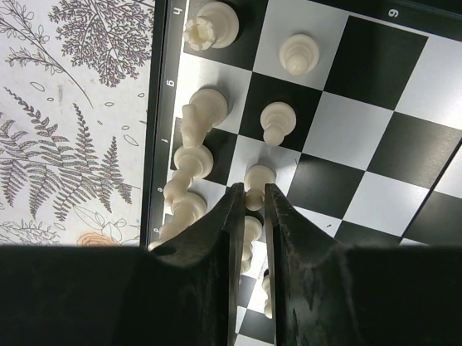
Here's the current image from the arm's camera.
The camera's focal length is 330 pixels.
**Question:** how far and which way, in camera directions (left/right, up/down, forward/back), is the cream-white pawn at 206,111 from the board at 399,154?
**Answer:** Left 8.6 cm, up 1.8 cm, back 1.1 cm

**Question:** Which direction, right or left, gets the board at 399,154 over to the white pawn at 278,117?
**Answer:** Left

